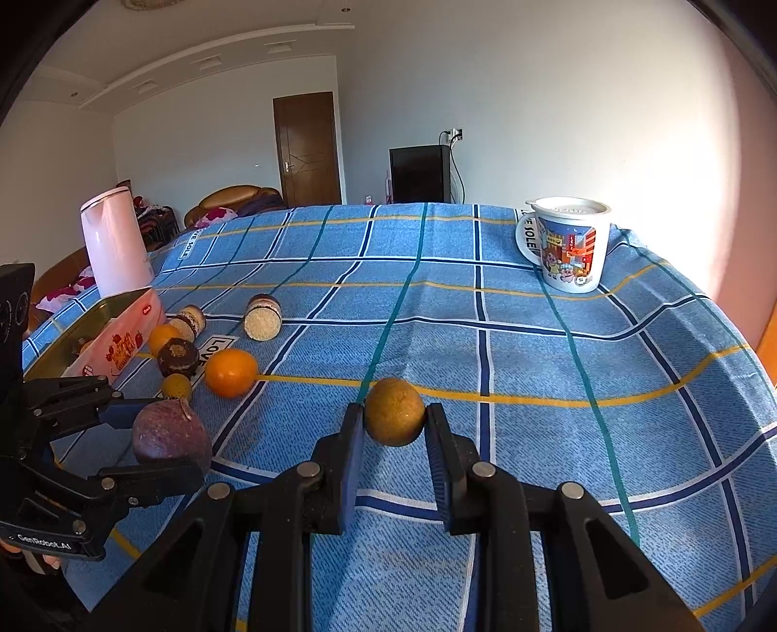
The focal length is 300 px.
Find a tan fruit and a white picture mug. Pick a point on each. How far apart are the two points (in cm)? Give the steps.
Tan fruit: at (392, 404), depth ≈ 10.9 cm
White picture mug: at (570, 227), depth ≈ 25.0 cm
Gap across the image ≈ 22.6 cm
Depth gap = 25.0 - 10.9 = 14.1 cm
Total distance = √(gap across the image² + depth gap²) = √(22.6² + 14.1²) = 26.6 cm
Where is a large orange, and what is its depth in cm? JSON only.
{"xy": [230, 369], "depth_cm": 17.8}
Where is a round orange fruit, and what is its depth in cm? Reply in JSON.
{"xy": [160, 334], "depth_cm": 21.4}
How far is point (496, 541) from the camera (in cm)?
5.1
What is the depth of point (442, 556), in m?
0.10
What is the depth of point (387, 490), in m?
0.13
